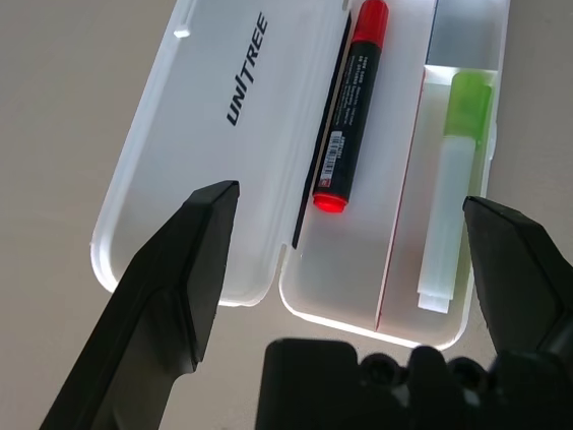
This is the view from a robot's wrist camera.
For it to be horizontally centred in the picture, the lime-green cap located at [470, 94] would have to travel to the left.
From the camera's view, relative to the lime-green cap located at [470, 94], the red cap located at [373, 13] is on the left.
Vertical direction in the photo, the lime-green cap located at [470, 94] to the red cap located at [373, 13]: up.
